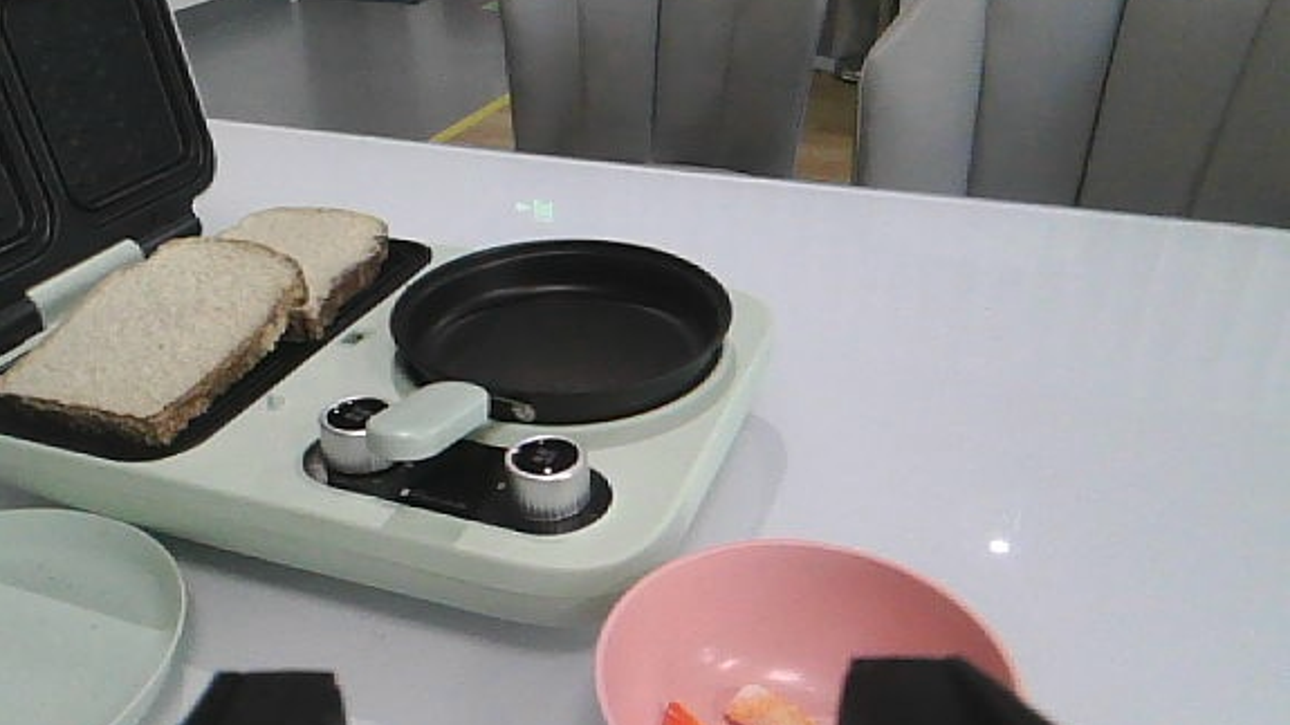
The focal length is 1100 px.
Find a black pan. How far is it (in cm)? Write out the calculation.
Location: (579, 333)
Edges: (393, 332), (725, 332)
Size in the image = 725 − 393 = 332 px
Real size ≈ 15.7 cm
Depth = focal length × real size ÷ size in the image = 1100 × 15.7 ÷ 332 = 52.0 cm
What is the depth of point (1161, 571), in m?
0.480
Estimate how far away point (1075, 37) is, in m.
1.191
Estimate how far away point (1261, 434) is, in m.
0.569
